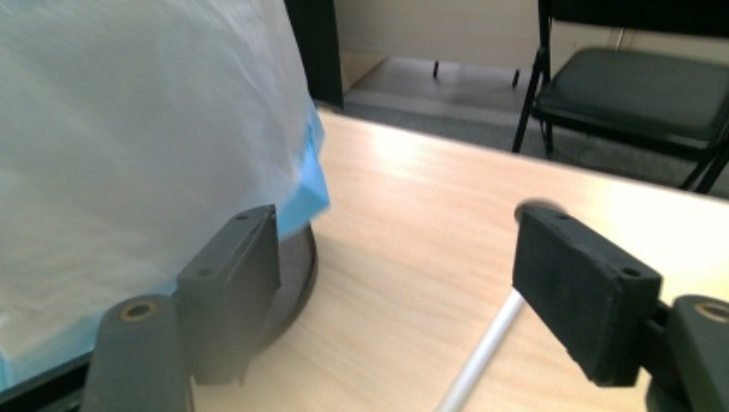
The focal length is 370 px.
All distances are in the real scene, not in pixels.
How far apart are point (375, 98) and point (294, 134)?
1858 millimetres

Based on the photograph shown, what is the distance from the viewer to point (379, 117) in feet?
6.01

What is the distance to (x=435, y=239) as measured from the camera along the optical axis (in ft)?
1.19

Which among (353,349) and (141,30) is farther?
(353,349)

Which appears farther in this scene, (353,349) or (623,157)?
(623,157)

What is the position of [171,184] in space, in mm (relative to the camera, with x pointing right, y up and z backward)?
(-80, 9, -155)

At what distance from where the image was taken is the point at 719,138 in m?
0.77

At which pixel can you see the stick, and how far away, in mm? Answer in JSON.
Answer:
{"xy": [480, 356], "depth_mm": 276}

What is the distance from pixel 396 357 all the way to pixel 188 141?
21.8 cm

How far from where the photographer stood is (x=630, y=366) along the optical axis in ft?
0.23

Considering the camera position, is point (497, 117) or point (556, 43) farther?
point (497, 117)

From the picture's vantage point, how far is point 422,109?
1.83 meters

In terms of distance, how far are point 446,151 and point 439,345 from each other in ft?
0.82

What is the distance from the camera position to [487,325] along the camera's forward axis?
294 mm

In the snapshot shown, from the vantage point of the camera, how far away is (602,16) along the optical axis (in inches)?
30.37

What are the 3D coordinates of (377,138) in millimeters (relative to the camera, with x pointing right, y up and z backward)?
(20, 93, -505)

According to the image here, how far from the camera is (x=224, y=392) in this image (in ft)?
0.93

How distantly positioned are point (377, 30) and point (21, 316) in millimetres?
1741
